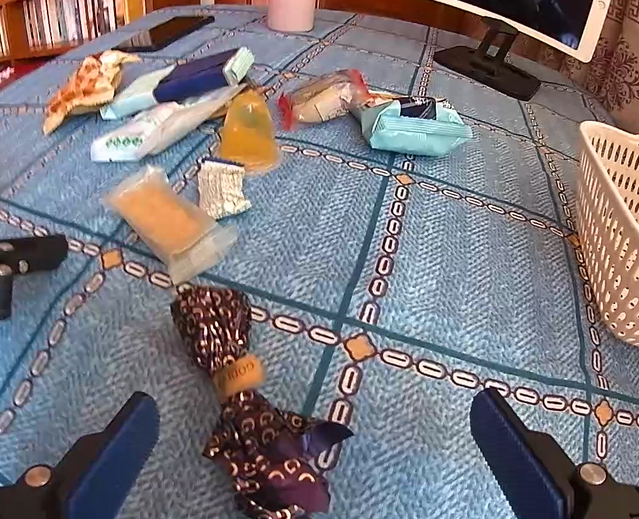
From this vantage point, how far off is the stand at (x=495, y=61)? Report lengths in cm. 40.9 cm
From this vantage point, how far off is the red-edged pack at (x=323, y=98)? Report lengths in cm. 26.0 cm
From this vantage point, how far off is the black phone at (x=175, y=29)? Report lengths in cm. 44.0 cm
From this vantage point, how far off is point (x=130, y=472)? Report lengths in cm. 7.8 cm
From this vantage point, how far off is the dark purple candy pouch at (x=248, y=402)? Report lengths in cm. 11.3 cm
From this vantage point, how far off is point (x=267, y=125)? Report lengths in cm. 22.4 cm
